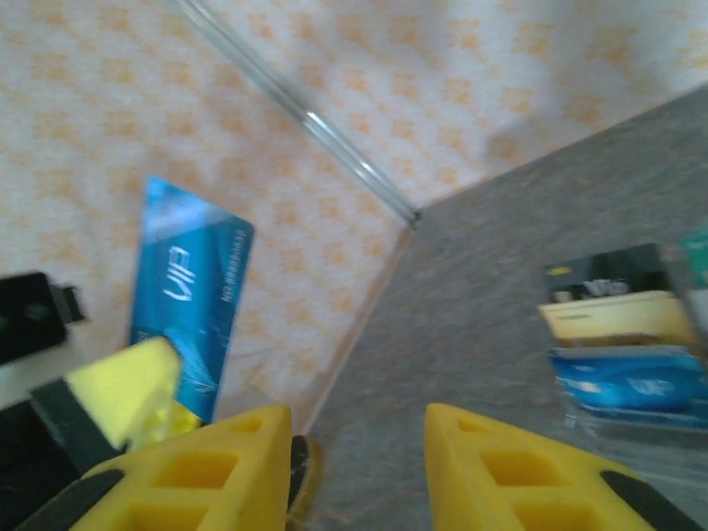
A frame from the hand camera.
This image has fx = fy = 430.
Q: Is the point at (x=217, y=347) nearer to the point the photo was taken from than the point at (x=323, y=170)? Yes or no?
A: Yes.
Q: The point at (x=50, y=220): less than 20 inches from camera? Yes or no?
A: No.
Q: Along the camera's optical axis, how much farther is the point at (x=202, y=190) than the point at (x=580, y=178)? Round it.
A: About 8 inches further away.
